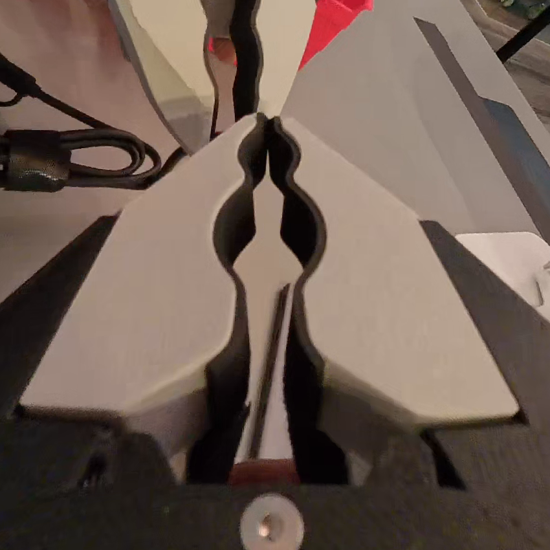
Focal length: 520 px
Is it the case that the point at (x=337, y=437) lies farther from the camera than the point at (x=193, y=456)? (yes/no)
No.
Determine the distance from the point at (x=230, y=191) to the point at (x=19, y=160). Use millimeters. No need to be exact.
Approximately 117mm.
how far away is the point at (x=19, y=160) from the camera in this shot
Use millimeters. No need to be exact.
Approximately 179mm.
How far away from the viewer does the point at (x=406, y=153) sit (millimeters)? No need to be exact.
Approximately 468mm.
